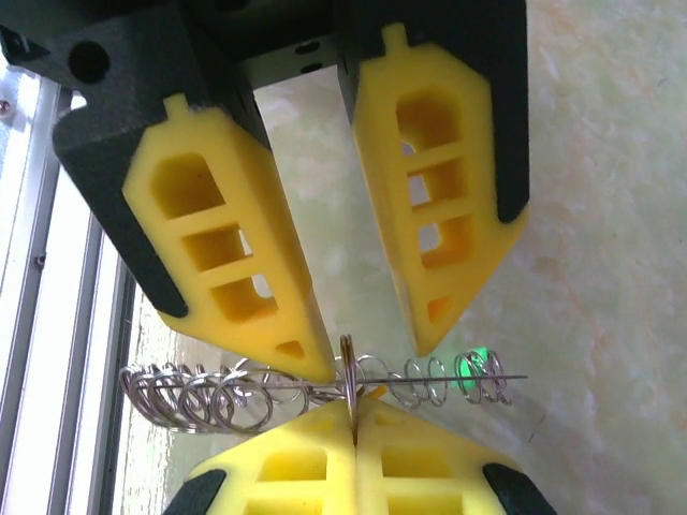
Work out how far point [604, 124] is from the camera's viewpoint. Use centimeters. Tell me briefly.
Estimated at 29.4 cm.

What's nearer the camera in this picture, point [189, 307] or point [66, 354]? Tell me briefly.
Should be point [189, 307].

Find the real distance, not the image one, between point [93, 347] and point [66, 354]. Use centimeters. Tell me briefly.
It's about 1.4 cm.

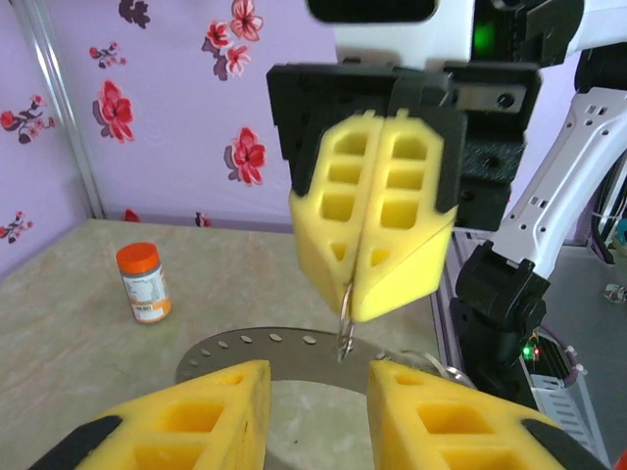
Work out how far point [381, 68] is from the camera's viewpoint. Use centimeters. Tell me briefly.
Estimated at 14.4 cm.

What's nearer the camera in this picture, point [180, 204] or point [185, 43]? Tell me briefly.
Should be point [185, 43].

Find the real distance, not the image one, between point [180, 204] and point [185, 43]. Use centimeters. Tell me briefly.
It's about 32.4 cm.

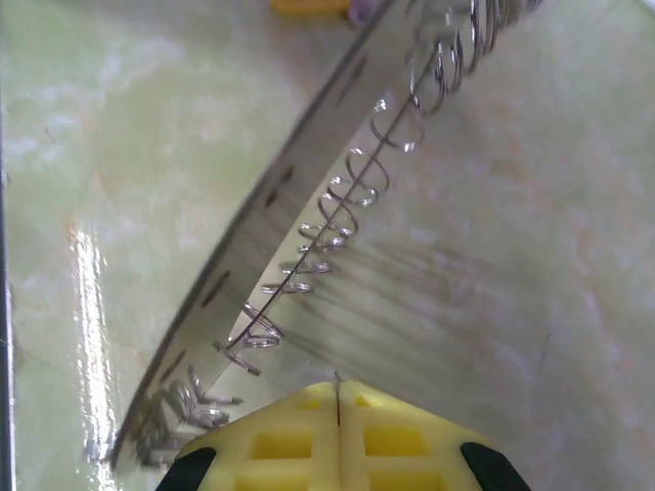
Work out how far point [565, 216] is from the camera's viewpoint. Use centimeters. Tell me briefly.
Estimated at 21.4 cm.

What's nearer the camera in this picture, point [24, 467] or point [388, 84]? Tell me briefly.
Should be point [24, 467].

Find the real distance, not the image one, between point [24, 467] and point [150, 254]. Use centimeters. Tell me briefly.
It's about 8.8 cm.

